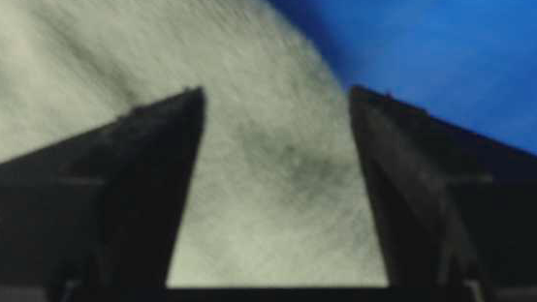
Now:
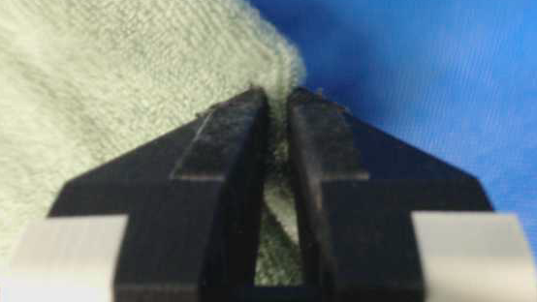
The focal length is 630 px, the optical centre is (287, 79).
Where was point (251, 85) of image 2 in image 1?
moved
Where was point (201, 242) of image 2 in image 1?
on the gripper
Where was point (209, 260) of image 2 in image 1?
on the gripper
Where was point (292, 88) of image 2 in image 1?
moved
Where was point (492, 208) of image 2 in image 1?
on the gripper
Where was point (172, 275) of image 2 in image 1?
on the gripper
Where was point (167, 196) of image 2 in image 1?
on the gripper
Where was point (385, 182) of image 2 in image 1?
on the gripper
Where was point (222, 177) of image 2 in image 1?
on the gripper
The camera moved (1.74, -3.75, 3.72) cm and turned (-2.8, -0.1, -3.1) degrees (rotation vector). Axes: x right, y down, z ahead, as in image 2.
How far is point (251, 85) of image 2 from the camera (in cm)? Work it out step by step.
Same point in image 1: it moved, so can't triangulate
Depth by eye ≈ 15.2 cm
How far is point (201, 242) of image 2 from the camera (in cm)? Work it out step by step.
Same point in image 1: it moves with the camera, so can't triangulate
Depth by eye ≈ 8.0 cm
